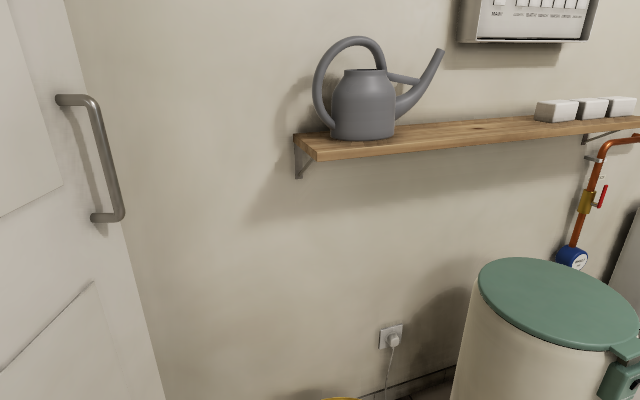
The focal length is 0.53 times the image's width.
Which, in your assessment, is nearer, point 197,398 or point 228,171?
point 228,171

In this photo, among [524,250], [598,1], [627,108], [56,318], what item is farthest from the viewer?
[524,250]

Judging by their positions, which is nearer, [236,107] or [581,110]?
[236,107]

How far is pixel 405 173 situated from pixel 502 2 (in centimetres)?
44.1

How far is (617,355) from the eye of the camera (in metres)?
0.694

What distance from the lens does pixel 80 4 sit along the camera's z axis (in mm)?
582

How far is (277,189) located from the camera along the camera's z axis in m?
0.825

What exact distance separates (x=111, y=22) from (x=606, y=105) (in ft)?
3.860

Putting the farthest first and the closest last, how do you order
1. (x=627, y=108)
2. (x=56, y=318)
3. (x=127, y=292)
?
(x=627, y=108) > (x=127, y=292) > (x=56, y=318)

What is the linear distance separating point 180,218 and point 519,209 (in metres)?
1.033

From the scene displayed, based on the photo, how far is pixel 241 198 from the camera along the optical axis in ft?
2.637

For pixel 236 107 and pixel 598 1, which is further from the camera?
pixel 598 1

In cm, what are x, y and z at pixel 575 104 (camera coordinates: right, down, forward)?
(65.6, -24.5, 89.0)

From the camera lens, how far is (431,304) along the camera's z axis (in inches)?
45.98

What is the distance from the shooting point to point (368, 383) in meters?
1.212

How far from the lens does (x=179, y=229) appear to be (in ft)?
2.565

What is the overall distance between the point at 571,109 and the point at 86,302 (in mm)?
1133

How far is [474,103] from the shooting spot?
923 millimetres

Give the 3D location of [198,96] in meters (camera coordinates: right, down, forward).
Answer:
(-0.243, -0.207, 0.694)

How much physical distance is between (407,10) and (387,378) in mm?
1123

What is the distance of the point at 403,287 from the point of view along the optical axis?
1.092 metres

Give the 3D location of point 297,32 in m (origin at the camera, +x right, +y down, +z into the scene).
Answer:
(-0.046, -0.344, 0.711)

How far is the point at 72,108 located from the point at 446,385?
1467mm
